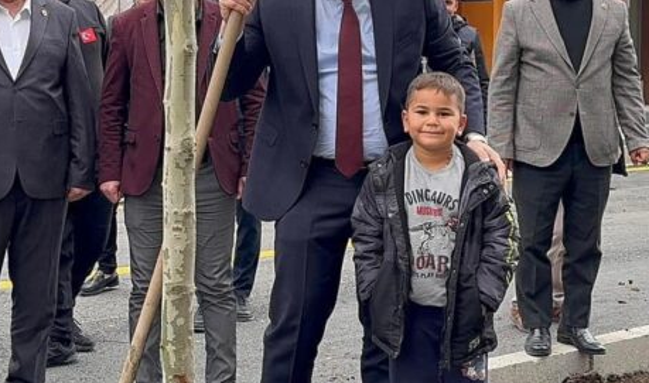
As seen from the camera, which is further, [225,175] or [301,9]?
[225,175]

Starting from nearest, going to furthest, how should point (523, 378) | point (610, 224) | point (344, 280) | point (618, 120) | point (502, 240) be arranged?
point (502, 240)
point (523, 378)
point (618, 120)
point (344, 280)
point (610, 224)

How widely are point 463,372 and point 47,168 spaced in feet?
6.89

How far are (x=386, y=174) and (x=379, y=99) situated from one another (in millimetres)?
370

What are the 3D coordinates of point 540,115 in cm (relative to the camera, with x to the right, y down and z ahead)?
(108, -38, 640)

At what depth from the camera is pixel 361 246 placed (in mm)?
4237

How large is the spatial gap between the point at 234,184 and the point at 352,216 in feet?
4.72

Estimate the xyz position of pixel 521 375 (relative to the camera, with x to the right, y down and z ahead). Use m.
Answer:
(0.83, 0.78, 5.45)

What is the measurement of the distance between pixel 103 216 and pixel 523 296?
7.78 feet

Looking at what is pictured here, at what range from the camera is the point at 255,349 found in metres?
6.99

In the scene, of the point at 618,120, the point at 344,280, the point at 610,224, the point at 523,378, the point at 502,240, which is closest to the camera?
the point at 502,240

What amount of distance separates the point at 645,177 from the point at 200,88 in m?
11.8

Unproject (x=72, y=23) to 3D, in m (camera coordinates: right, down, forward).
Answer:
(-1.11, -0.74, 5.59)

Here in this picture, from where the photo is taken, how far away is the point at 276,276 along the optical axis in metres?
4.56

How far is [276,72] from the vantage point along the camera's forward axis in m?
4.49

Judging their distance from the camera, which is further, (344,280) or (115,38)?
(344,280)

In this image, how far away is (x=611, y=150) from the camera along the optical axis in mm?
6379

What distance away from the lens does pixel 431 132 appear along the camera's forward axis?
420 cm

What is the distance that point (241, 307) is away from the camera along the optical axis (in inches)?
308

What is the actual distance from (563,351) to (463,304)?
5.81ft

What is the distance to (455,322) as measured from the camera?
418 cm

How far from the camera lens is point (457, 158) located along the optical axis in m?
4.32

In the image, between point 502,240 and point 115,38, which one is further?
point 115,38
